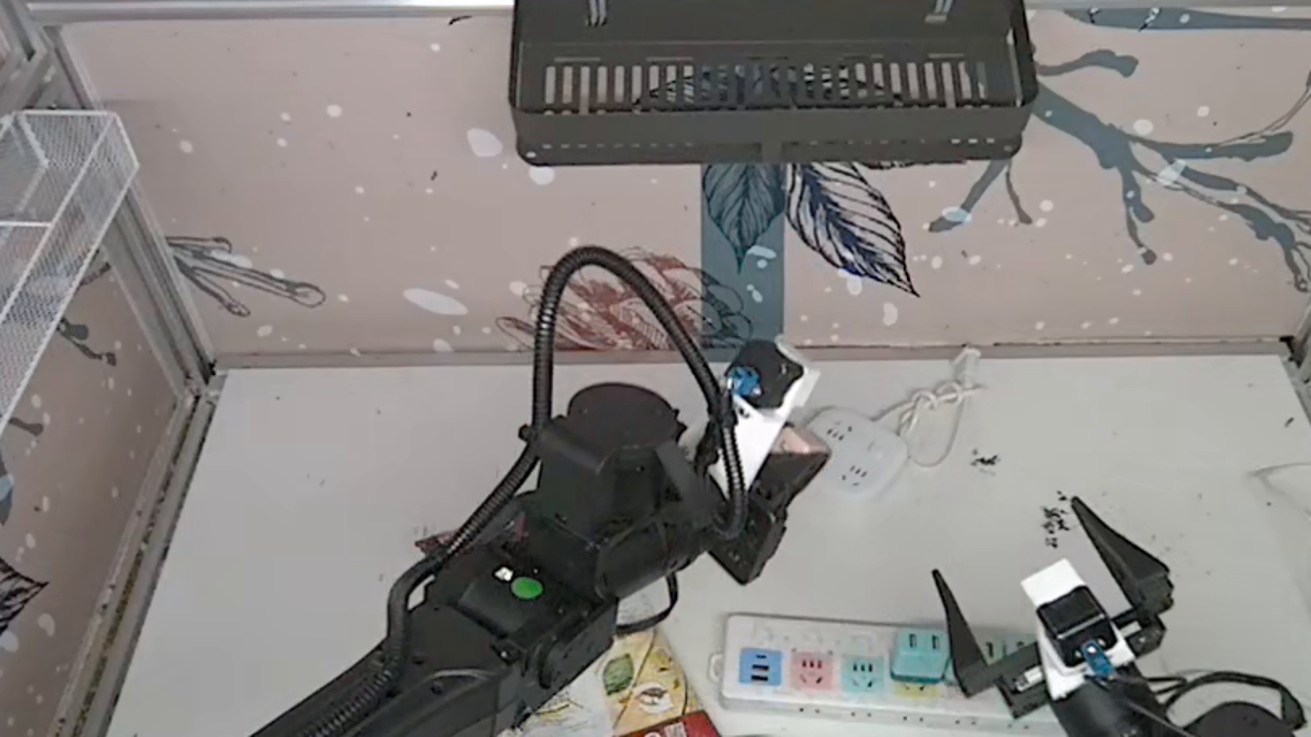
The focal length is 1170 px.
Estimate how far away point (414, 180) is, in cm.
112.2
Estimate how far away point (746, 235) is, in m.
1.18
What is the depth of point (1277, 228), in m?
1.16
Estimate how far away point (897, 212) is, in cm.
115.7
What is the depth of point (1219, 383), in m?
1.20
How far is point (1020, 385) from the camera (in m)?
1.18
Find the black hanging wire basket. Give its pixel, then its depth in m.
(597, 75), 0.956 m
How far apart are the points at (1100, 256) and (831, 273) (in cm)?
27.2
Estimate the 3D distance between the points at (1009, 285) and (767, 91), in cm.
33.8
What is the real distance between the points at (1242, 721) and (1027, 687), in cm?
12.4
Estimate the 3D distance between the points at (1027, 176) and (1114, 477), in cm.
30.0
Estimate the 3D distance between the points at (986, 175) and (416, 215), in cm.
55.2
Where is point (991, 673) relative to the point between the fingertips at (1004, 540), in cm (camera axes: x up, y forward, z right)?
-7.4, -6.0, -2.4
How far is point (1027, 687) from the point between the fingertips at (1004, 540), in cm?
10.2
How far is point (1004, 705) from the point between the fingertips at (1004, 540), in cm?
11.0
